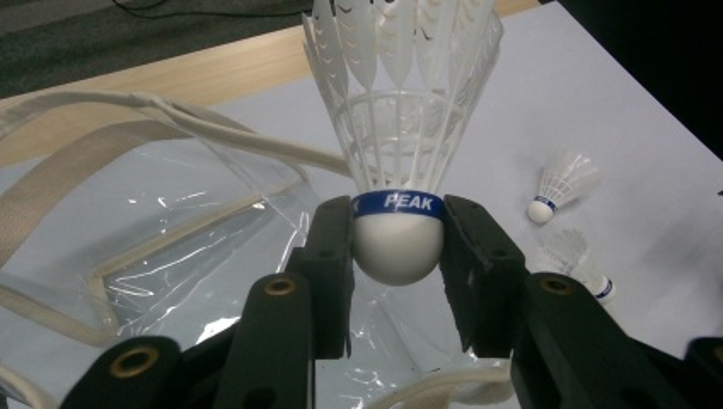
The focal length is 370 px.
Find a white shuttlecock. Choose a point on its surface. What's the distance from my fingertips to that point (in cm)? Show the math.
Where the fingertips would meet: at (393, 228), depth ≈ 11.4 cm
White shuttlecock: at (570, 174), depth ≈ 39.5 cm
Ahead = object depth - fingertip depth = 39.5 - 11.4 = 28.1 cm
Right of the fingertips ≈ 21.4 cm
Down from the fingertips ≈ -3.9 cm
Distance = sqrt(ahead^2 + right^2 + down^2) = sqrt(28.1^2 + 21.4^2 + (-3.9)^2) = 35.5 cm
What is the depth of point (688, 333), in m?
0.387
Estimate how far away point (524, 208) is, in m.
0.420
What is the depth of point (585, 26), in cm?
59.2
